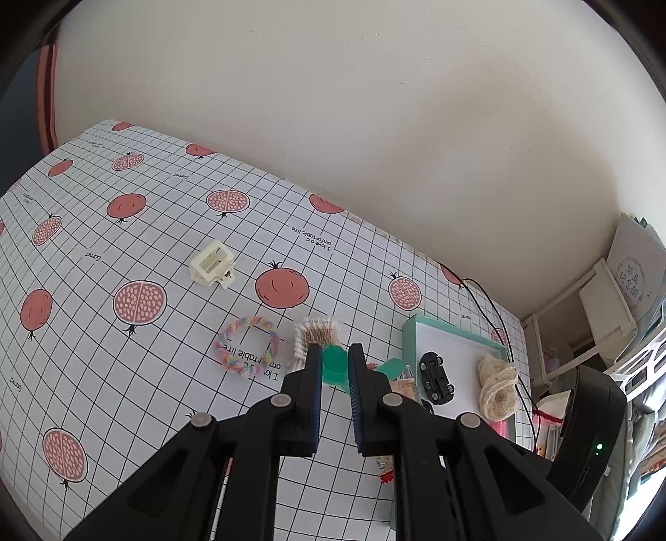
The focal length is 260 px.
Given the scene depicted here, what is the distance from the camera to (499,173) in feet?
1.241

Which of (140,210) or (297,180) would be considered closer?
(140,210)

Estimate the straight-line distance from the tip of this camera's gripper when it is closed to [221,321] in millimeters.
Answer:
185

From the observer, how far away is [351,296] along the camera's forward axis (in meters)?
0.358

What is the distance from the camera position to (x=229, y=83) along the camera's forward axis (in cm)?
37.5

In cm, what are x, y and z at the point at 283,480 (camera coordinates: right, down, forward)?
(-4.7, 19.1, 19.6)

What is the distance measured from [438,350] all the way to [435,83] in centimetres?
44.4

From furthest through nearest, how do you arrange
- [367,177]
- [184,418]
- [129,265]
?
1. [367,177]
2. [129,265]
3. [184,418]

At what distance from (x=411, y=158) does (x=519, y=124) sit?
232 mm

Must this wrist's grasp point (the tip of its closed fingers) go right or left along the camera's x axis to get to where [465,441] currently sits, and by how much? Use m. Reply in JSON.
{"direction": "right", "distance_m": 0.038}

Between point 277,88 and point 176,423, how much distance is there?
54.9cm

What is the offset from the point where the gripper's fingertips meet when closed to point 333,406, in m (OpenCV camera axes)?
(0.002, 0.098, 0.132)

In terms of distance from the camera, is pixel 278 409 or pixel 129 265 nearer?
pixel 278 409

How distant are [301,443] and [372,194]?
0.504m

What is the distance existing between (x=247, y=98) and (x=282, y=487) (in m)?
0.630

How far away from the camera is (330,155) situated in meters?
0.461

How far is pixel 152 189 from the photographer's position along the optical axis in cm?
32.6

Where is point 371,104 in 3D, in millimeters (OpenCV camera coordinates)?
(70, -324, 367)

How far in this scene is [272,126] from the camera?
0.437 meters

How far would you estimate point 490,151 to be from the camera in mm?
356

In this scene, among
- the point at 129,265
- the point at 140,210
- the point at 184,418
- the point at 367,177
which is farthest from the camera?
the point at 367,177

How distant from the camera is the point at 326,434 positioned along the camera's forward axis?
24.0cm

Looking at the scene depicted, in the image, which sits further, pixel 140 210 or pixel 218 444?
pixel 140 210

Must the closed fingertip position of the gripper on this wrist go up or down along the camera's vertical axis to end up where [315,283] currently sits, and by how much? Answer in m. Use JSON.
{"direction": "up", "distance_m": 0.039}

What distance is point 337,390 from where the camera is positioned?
0.900 feet

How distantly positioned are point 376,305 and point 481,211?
31.9 centimetres

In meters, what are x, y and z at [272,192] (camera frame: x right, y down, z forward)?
(-0.105, -0.166, 0.421)
